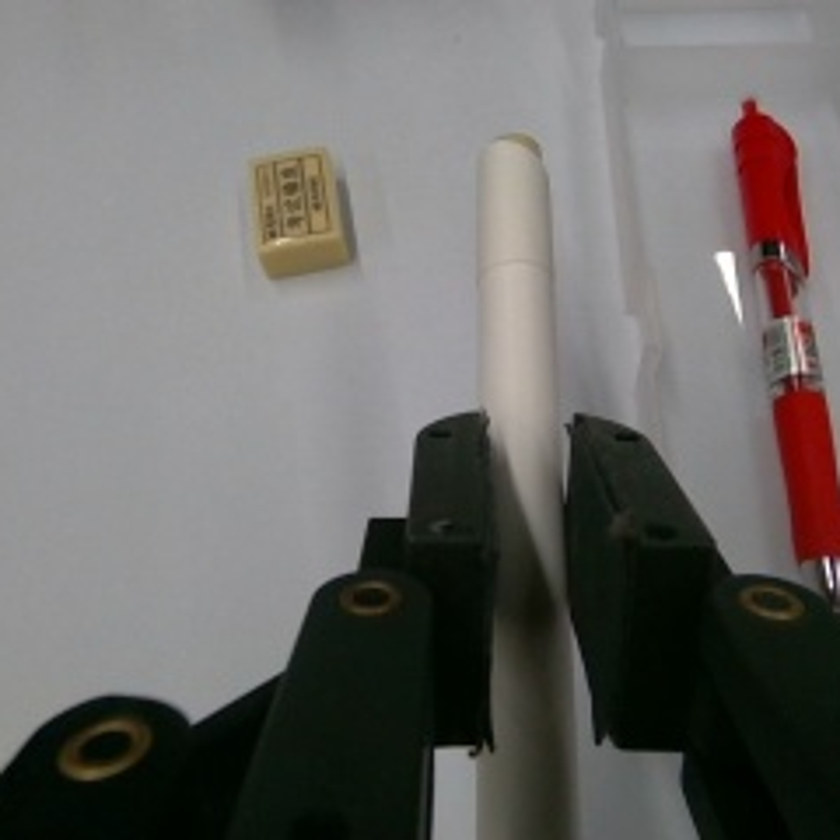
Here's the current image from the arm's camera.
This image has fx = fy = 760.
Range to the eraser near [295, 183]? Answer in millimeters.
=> 204 millimeters
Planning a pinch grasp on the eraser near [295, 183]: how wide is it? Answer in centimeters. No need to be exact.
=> 2 centimeters
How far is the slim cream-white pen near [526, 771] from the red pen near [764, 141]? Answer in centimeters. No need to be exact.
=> 18 centimeters
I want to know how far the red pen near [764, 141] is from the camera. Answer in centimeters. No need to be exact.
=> 20 centimeters
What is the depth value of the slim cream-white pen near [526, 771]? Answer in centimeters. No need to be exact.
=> 8 centimeters
